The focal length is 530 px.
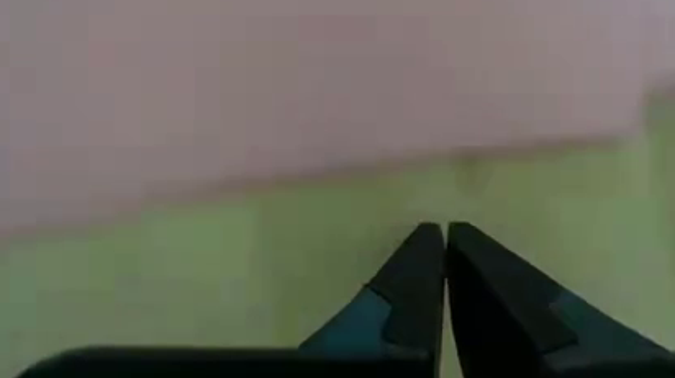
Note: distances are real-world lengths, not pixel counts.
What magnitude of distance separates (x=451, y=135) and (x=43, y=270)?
86 mm

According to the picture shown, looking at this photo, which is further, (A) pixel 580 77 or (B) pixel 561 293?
(A) pixel 580 77

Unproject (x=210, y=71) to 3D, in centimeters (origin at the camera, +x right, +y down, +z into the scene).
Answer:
(-2.6, -2.4, 11.0)

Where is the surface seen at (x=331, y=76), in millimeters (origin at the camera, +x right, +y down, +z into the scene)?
(-1, -24, 112)

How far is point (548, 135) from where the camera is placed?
4.49 inches

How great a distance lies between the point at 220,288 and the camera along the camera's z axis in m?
0.11

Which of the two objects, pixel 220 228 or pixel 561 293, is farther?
pixel 220 228

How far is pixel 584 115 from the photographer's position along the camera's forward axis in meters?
0.12

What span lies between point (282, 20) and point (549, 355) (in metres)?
0.08

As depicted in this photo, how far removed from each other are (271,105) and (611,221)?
0.08 m

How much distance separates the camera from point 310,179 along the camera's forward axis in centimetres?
11.1

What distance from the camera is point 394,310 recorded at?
0.225ft

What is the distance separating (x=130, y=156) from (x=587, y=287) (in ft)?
0.33

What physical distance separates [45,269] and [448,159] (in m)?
0.08

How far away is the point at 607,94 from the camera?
0.12 m

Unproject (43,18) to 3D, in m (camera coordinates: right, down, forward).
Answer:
(-0.059, -0.034, 0.109)

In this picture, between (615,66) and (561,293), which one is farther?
(615,66)

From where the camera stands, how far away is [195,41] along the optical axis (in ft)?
0.36

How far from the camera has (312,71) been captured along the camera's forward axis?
111mm

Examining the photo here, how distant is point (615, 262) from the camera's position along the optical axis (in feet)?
0.38

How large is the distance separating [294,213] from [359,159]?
18 mm
